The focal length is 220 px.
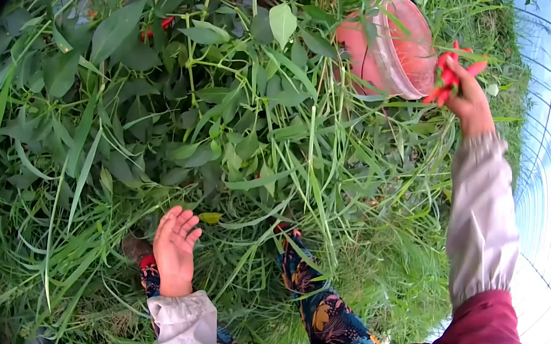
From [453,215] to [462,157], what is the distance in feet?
0.302

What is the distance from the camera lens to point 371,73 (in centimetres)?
48.2

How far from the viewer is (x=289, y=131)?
0.400 metres

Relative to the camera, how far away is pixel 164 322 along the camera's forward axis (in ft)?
0.892

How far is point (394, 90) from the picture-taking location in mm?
459

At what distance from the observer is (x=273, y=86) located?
0.303 m

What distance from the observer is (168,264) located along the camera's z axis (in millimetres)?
325

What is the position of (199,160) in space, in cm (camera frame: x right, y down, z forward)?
(-12.6, -1.8, 35.1)

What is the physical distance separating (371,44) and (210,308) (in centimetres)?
62.1

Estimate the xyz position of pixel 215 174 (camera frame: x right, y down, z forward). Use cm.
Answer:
(-12.9, 0.4, 46.6)

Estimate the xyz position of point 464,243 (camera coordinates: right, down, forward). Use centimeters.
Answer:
(24.8, 9.5, 20.4)

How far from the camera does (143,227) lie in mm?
700

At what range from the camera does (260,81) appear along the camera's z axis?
0.879 ft

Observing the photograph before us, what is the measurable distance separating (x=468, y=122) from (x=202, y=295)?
530 mm

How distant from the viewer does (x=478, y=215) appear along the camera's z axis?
210 mm
